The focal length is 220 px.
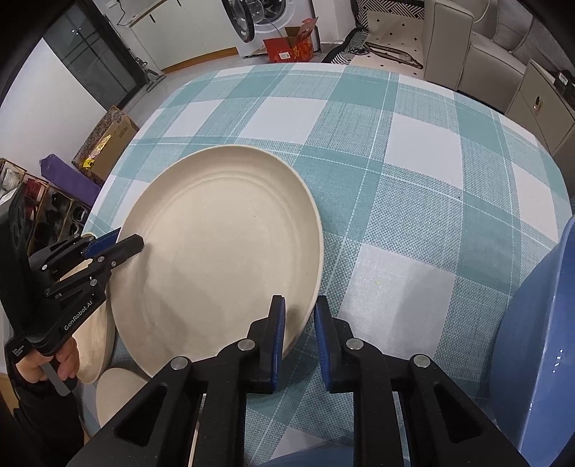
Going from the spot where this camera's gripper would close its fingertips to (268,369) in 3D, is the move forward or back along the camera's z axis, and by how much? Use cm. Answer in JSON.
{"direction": "back", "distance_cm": 6.1}

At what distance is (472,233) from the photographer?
0.442ft

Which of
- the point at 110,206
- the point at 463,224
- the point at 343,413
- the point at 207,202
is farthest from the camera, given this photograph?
the point at 110,206

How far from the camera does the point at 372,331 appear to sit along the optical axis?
0.433 ft

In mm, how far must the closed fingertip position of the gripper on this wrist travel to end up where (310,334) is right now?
24

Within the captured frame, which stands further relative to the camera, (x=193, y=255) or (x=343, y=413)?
(x=193, y=255)

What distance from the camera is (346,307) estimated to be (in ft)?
0.460

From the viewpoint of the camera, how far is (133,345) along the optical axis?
0.425 ft

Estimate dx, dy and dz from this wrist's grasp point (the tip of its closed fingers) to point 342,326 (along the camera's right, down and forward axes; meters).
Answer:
(0.018, -0.002, -0.038)

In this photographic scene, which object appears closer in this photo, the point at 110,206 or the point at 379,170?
the point at 379,170

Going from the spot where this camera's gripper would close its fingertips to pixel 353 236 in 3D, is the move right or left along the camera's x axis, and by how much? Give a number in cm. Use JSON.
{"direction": "right", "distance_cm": 3.8}

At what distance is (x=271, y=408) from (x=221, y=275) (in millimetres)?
106

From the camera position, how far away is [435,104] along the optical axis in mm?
177

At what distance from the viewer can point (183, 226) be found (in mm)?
178

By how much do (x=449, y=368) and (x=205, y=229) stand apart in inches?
8.62

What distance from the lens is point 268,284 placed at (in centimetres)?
14.7

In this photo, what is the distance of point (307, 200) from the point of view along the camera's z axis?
13.9 centimetres

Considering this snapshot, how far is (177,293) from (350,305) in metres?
0.136

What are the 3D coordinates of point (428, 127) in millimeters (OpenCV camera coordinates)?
(132, -123, 169)

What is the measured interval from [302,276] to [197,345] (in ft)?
0.312

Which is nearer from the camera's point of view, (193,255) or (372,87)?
(193,255)

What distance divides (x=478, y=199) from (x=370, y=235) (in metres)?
0.111

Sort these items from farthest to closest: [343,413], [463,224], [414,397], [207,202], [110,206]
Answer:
1. [110,206]
2. [207,202]
3. [463,224]
4. [343,413]
5. [414,397]

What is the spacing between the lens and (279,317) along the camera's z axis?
9.7 centimetres

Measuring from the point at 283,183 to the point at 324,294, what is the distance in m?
0.084

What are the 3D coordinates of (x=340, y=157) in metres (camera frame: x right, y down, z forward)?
(0.037, -0.078, 0.175)

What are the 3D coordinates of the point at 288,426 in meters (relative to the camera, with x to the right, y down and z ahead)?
(-0.007, 0.127, 0.120)
